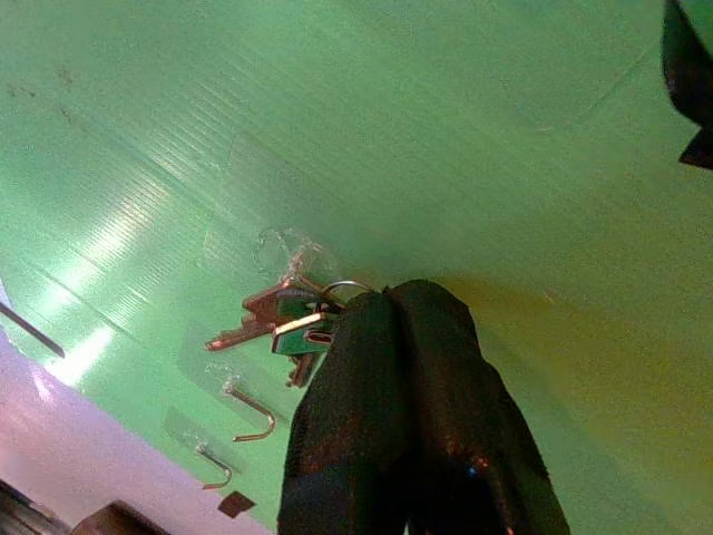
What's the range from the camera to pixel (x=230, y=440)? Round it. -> Looks like 23 centimetres.
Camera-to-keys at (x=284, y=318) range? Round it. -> The depth is 12 centimetres.
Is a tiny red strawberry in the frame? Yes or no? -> no
